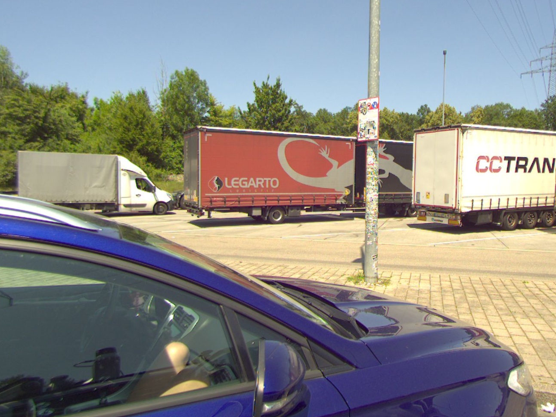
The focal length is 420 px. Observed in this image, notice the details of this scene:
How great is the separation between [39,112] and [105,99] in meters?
9.66

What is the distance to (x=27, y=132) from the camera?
124ft

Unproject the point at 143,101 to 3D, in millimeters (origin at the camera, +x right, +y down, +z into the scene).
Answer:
(-13580, -10574, 44504)

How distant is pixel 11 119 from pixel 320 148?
31.4 m

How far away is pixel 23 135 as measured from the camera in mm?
38231

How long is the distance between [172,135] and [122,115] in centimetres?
513

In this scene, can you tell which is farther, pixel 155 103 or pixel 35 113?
pixel 155 103

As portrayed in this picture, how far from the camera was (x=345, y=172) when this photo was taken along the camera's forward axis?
20.6 metres

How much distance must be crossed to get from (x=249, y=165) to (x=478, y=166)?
938cm

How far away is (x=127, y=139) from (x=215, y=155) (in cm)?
2262

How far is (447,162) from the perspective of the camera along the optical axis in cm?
1560

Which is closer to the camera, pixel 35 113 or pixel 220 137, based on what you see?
pixel 220 137

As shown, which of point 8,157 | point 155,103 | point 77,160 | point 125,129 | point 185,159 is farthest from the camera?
point 155,103

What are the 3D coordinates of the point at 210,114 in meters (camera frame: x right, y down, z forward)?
(-6.47, -8.85, 42.01)

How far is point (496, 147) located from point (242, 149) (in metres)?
10.4

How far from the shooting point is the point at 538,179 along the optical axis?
1734 centimetres

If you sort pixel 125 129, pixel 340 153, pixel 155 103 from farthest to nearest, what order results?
pixel 155 103 > pixel 125 129 > pixel 340 153

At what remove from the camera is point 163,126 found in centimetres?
4653

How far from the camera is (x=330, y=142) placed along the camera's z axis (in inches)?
797

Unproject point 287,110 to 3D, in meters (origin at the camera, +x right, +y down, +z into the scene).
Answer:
(1.16, -10.52, 47.09)

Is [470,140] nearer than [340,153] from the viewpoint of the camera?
Yes

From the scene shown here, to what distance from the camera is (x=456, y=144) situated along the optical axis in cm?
1524

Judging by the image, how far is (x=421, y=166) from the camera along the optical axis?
1689 centimetres
